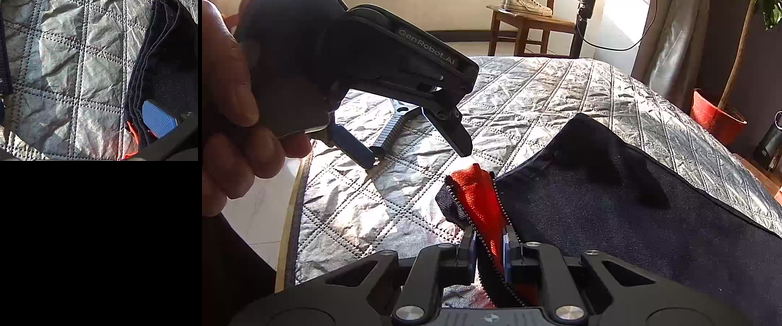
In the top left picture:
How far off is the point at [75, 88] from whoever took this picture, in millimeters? Around 185 mm
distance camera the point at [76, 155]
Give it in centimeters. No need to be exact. Around 17 cm
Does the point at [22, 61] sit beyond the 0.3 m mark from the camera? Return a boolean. False
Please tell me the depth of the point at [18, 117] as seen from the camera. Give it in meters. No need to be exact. Around 0.15 m
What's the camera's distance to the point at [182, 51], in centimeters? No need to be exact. Around 27 cm
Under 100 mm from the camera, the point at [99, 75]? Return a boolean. False
